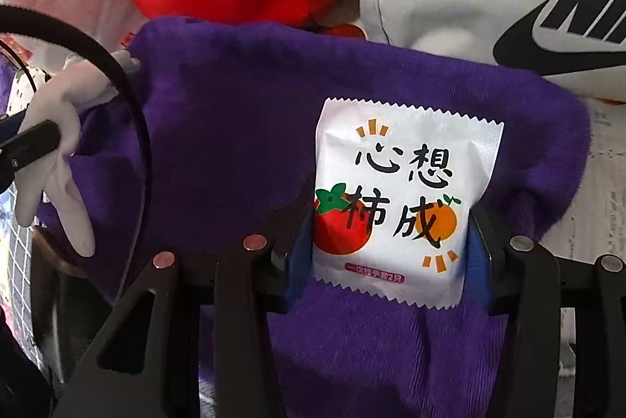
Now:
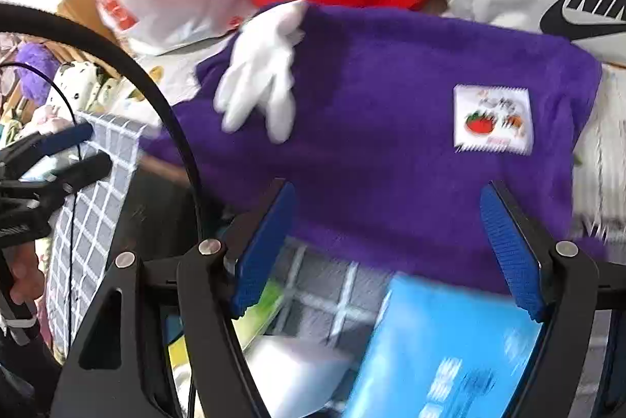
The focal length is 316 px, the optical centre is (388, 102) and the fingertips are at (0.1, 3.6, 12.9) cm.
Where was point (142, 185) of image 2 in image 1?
[36, 267]
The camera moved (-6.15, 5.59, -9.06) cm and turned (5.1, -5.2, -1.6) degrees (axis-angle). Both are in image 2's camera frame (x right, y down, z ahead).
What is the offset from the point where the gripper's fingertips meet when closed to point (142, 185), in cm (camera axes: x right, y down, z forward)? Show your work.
Match in image 1: (36, 267)
Lens distortion: too large to triangulate
Depth ≈ 19.7 cm
Right of the camera ≈ -20.6 cm
Down from the camera ≈ 6.9 cm
Offset = (right, down, depth) - fingertips = (-20.6, 6.9, 19.7) - (0.1, 3.6, 12.9) = (-20.7, 3.3, 6.8) cm
Is that point where the fingertips would close? no
